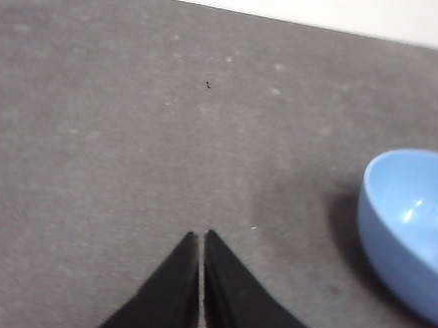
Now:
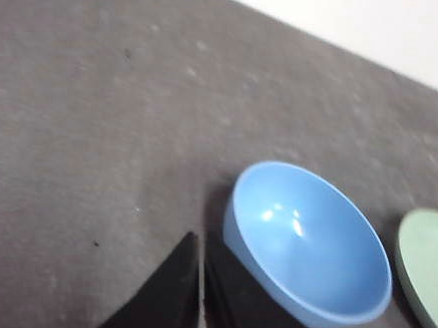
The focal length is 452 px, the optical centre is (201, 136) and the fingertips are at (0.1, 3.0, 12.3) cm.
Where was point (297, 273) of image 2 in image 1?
out of view
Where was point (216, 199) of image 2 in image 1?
[338, 209]
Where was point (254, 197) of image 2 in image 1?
[390, 192]
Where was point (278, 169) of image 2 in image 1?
[409, 157]
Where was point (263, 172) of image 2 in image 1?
[392, 162]
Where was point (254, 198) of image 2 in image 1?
[391, 193]
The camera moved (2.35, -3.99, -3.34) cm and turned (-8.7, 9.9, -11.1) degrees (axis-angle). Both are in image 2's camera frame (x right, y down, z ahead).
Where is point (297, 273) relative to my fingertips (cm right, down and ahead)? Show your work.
Same point in image 1: out of view, so can't triangulate
Depth ≈ 36.0 cm
Right of the camera = (x − centre x) × depth ÷ focal length = (297 − 201) × 36.0 ÷ 452 = 7.6 cm
Down from the camera = (y − centre y) × depth ÷ focal length = (273 − 136) × 36.0 ÷ 452 = 10.9 cm
Offset = (right, down, depth) − fingertips = (7.6, 10.9, 36.0) − (0.1, 3.0, 12.3) = (7.5, 7.9, 23.7) cm
Between the fingers? no
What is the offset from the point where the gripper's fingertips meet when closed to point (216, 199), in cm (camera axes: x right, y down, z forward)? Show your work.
Same point in image 1: (338, 209)
Lens distortion: small
With the camera's turn undone = (338, 209) rotated by (8.7, -9.9, 11.1) degrees = (246, 155)
Parallax in y = 155 − 199 = -44 px
Pixels from centre = 155 − 136 = 19 px
Depth = (focal length × move down − pixels from centre × move ahead) ÷ parallax = (452 × (-3.99) − 19 × (-3.34)) ÷ (-44) = (-1803.48 − (-63.46)) ÷ (-44) = -1740.02 ÷ (-44) = 39.5 cm
Right of the camera = (x − centre x) × depth ÷ focal length = (216 − 201) × 39.5 ÷ 452 = 1.3 cm
Down from the camera = (y − centre y) × depth ÷ focal length = (199 − 136) × 39.5 ÷ 452 = 5.5 cm
Offset = (right, down, depth) − fingertips = (1.3, 5.5, 39.5) − (0.1, 3.0, 12.3) = (1.2, 2.5, 27.2) cm
Between the fingers? no
